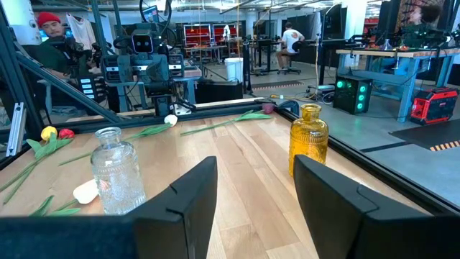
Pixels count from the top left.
Q: Moving sideways at a steady speed, the leaf at pixel [40, 209] would exit the picture quickest by heading which way, left or right?
A: left
Q: After turning this image a quarter turn clockwise, is the yellow vase at pixel [309, 128] below or above the leaf at pixel [40, 209]?
A: below
Q: In a selfie-style mirrored version of this photo, is the yellow vase at pixel [309, 128] on the right side?
A: no
